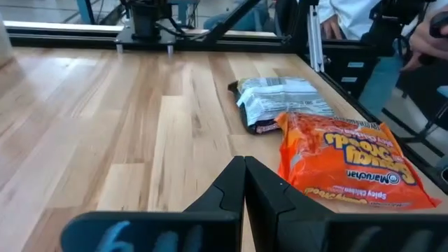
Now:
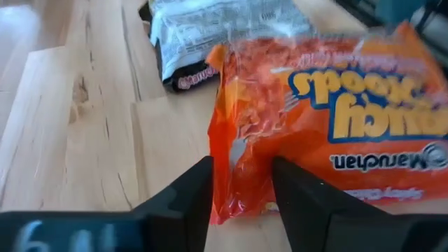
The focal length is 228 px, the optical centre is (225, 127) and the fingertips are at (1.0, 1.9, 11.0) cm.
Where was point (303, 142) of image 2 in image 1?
[330, 161]
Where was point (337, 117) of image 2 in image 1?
[347, 153]
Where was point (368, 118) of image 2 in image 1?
[362, 156]
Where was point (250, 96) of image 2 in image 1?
[305, 137]
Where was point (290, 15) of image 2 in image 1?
[321, 105]
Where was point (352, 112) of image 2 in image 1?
[354, 152]
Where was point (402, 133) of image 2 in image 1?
[377, 165]
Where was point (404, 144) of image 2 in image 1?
[378, 170]
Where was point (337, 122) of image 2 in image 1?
[347, 155]
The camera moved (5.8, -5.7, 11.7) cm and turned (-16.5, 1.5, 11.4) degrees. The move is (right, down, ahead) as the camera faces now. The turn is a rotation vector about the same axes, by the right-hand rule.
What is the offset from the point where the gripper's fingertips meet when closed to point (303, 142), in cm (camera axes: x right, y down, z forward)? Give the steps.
Same point in image 1: (330, 161)
Lens distortion: small
Corrected for the turn = (330, 161) rotated by (16.5, -1.5, -11.4) degrees = (322, 74)
Parallax in y = 74 − 142 = -68 px
Pixels from centre = 74 − 127 = -53 px
Depth = (focal length × move down − pixels from centre × move ahead) / parallax = (228 × (-5.7) − (-53) × 11.7) / (-68) = (-1299.6 − (-620.1)) / (-68) = -679.5 / (-68) = 10.0 cm
Right of the camera = (x − centre x) × depth / focal length = (303 − 225) × 10.0 / 228 = 3.4 cm
Down from the camera = (y − centre y) × depth / focal length = (142 − 127) × 10.0 / 228 = 0.7 cm
From the fingertips = (right, down, depth) − fingertips = (3.4, 0.7, 10.0) − (1.0, 1.9, 11.0) = (2.4, -1.2, -1.0) cm
Between the fingers? maybe
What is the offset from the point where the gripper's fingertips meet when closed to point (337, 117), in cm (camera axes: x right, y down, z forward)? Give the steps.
Same point in image 1: (347, 153)
Lens distortion: small
Corrected for the turn = (347, 153) rotated by (16.5, -1.5, -11.4) degrees = (338, 63)
Parallax in y = 63 − 117 = -54 px
Pixels from centre = 63 − 127 = -64 px
Depth = (focal length × move down − pixels from centre × move ahead) / parallax = (228 × (-5.7) − (-64) × 11.7) / (-54) = (-1299.6 − (-748.8)) / (-54) = -550.8 / (-54) = 10.2 cm
Right of the camera = (x − centre x) × depth / focal length = (337 − 225) × 10.2 / 228 = 5.0 cm
Down from the camera = (y − centre y) × depth / focal length = (117 − 127) × 10.2 / 228 = -0.4 cm
From the fingertips = (right, down, depth) − fingertips = (5.0, -0.4, 10.2) − (1.0, 1.9, 11.0) = (4.0, -2.3, -0.8) cm
Between the fingers? no
